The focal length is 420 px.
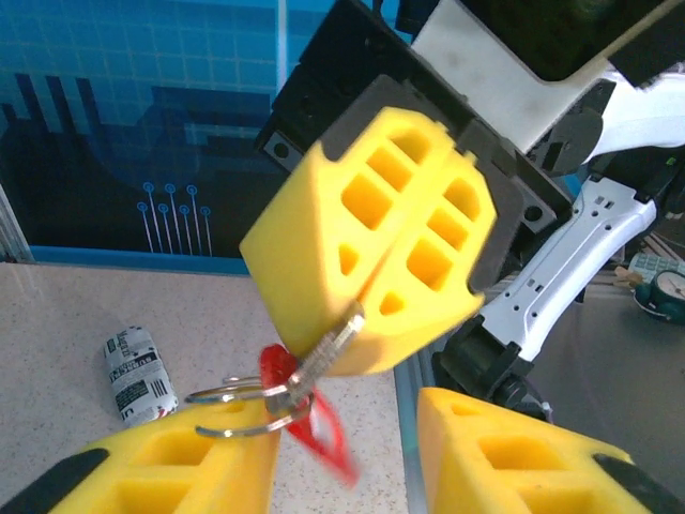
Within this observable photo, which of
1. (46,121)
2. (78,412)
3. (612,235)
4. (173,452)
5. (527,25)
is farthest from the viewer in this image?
(46,121)

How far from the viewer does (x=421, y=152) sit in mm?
101

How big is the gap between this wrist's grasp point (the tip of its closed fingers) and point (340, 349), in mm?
29

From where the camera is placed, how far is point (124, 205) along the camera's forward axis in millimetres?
719

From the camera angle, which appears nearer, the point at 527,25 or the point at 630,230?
the point at 527,25

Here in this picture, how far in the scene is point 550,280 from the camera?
1.368 feet

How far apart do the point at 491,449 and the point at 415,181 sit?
0.06m

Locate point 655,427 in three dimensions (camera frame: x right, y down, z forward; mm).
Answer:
(404, 221, 532)

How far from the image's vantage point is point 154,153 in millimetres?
663

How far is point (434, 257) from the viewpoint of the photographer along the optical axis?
91 mm

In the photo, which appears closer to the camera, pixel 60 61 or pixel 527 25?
pixel 527 25

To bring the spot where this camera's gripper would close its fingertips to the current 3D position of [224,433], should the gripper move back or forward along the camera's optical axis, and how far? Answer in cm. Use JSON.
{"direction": "back", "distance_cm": 2.5}

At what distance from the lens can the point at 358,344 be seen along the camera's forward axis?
2.93 inches

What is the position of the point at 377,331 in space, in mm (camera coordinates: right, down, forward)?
(6, 13, 75)

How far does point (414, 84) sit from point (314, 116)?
0.04 m

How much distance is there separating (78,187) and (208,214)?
22.0 centimetres

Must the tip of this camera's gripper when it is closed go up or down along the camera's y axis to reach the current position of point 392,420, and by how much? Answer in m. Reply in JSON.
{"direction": "down", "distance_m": 0.170}

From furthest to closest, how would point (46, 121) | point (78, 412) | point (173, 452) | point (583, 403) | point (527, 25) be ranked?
point (46, 121)
point (583, 403)
point (78, 412)
point (527, 25)
point (173, 452)

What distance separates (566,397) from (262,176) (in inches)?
21.87

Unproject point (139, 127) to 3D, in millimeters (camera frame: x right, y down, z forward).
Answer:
(-313, -198, 638)

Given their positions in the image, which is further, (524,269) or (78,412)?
(78,412)

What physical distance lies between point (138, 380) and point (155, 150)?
1.184 feet

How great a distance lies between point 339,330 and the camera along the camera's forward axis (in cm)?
7.2

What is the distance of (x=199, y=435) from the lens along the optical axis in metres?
0.07

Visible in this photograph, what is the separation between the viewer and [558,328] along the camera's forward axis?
0.67 m

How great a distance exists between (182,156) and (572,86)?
0.65m

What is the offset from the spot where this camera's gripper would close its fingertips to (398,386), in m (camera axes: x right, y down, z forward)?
(0.074, 0.140, 0.466)
